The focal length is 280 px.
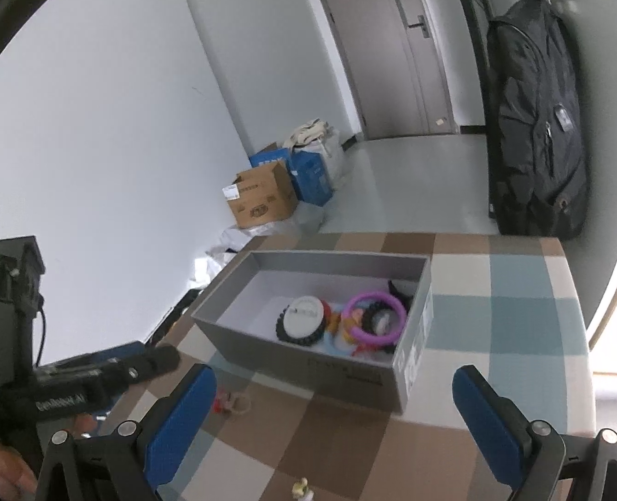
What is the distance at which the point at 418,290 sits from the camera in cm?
16.6

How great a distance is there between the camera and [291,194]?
50.01 inches

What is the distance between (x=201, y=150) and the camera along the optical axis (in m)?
1.166

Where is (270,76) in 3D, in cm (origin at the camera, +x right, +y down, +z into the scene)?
(-25.8, -107.9, 150.8)

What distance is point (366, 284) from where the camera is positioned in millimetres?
237

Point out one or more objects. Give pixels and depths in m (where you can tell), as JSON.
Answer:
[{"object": "small red ring", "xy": [227, 402]}, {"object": "cardboard box", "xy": [261, 199], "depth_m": 1.190}, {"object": "grey door", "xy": [397, 47], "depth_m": 1.796}, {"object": "black backpack", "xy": [535, 125], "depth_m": 0.271}, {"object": "grey box", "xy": [328, 360], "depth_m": 0.154}, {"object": "purple ring", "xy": [376, 317]}]

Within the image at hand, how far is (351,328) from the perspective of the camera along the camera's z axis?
197 mm

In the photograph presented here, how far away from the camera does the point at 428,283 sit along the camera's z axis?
0.190 m

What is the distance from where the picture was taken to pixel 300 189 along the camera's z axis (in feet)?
4.470

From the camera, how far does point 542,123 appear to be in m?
0.261

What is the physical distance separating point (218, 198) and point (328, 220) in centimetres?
53.3

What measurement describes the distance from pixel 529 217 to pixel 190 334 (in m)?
0.524

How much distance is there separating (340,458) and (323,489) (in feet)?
0.081

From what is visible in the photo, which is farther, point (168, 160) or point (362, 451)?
point (168, 160)

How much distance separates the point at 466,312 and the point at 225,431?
225 mm

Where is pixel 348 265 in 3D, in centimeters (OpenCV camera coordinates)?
(3.4, 1.2, 23.6)

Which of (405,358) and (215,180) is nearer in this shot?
(405,358)

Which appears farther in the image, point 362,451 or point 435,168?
point 435,168
